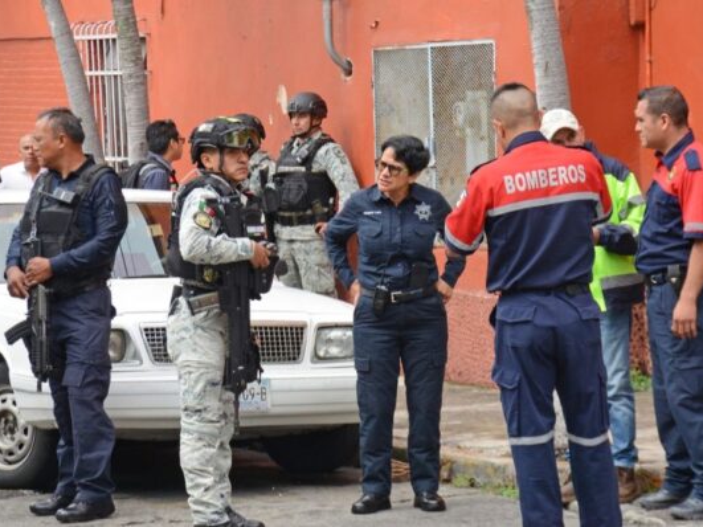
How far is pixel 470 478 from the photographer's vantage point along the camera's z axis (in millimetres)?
15523

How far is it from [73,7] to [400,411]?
11.7 metres

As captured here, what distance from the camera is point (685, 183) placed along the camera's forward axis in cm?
1284

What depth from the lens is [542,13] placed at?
1605 centimetres

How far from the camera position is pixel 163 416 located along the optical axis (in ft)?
48.0

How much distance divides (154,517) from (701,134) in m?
5.89

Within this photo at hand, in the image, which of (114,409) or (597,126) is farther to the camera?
(597,126)

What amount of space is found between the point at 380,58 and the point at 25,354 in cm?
759

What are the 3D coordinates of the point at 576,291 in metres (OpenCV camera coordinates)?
(0.92, 0.12, 11.77)

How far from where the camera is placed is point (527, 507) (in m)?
11.7

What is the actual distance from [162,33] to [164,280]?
11294 mm

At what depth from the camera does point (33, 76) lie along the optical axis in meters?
30.8

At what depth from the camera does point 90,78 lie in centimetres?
2902

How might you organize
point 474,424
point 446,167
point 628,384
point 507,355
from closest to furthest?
point 507,355, point 628,384, point 474,424, point 446,167

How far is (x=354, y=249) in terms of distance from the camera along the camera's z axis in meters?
22.5

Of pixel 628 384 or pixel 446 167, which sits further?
pixel 446 167

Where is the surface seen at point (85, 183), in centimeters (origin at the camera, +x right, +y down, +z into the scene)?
(-133, -40, 1435)

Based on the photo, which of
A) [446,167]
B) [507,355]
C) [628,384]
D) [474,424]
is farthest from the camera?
[446,167]

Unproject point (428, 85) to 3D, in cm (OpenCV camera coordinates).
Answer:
(57, -133, 2151)

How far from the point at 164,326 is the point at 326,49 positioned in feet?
28.1

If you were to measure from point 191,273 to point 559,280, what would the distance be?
2.21 meters

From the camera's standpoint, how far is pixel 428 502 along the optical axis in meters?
14.2

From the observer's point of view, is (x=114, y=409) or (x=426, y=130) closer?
(x=114, y=409)
